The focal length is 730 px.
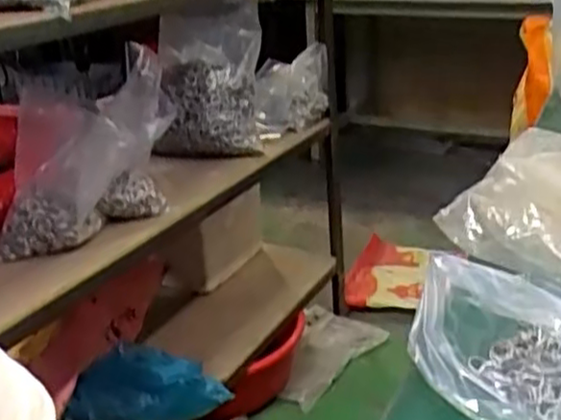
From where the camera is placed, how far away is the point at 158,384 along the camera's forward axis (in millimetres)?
1270

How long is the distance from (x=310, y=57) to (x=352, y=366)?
2.394 ft

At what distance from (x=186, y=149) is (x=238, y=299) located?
0.363 meters

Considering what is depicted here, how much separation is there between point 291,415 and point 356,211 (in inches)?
33.99

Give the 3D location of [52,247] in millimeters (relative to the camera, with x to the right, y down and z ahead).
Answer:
(-335, 56, 1089)

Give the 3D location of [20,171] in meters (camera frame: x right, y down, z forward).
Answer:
(-0.399, -0.060, 1.141)

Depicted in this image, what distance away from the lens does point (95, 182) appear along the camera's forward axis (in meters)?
1.121

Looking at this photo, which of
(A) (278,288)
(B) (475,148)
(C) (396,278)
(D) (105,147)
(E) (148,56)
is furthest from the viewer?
(B) (475,148)

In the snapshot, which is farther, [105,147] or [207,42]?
[207,42]

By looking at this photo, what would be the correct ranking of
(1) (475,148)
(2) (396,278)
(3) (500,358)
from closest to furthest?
(3) (500,358) → (2) (396,278) → (1) (475,148)

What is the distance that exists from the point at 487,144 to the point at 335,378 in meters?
1.225

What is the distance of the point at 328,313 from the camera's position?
193.1 cm

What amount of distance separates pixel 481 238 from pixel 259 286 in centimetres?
96.1

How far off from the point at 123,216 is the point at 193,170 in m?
0.214

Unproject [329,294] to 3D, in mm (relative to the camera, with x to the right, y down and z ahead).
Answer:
(131, 225, 1928)

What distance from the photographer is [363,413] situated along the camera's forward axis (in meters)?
1.552

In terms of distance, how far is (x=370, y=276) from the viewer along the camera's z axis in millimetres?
2031

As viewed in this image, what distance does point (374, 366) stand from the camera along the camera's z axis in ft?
5.604

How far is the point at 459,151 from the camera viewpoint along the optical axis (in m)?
2.739

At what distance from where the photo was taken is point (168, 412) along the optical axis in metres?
1.258

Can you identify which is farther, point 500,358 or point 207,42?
point 207,42

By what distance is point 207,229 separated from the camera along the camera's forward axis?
179.1cm
